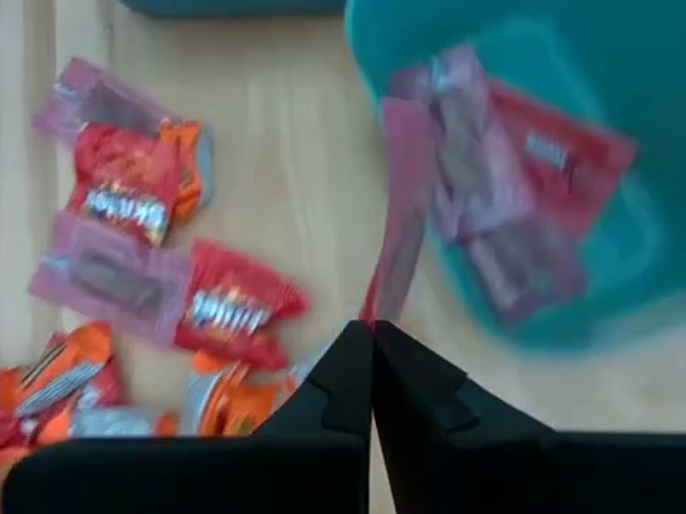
**Question:** Are the camera and the spot at pixel (603, 132) separated by more than 10 centimeters?
**Answer:** Yes

**Question:** How far does the camera sit from the spot at pixel (19, 454)? In cm, please. Number only.
**Answer:** 25.8

**Question:** Estimate the real-world distance between the spot at pixel (603, 132) and the spot at pixel (62, 299). In cm, please. Number only.
**Answer:** 35.5

